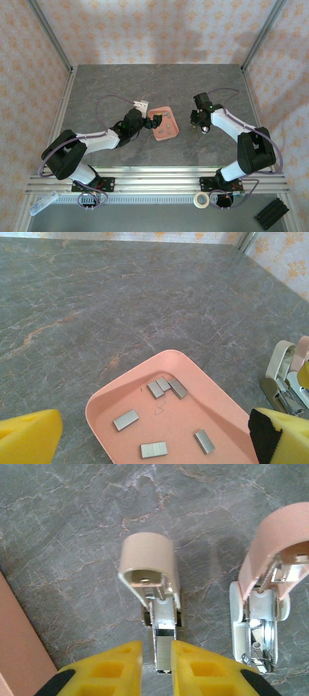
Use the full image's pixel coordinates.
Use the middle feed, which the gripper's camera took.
Input: The staples at (126, 419) sits on which side of the fingers, left or right?
Output: Left
Input: How far to the left or right of where the gripper is pointing is the stapler at (304, 349)?
Output: Right: 220 mm
Input: How deep is the staples at (126, 419) relative to the fingertips, in the gripper's pointing direction?
Output: 80 mm
Input: What's the distance from my viewpoint to the stapler at (304, 349)?
Output: 277 mm
Input: In the wrist camera, up or down from the end effector centerline, how far is the staples at (126, 419)?
Output: Down: 85 mm
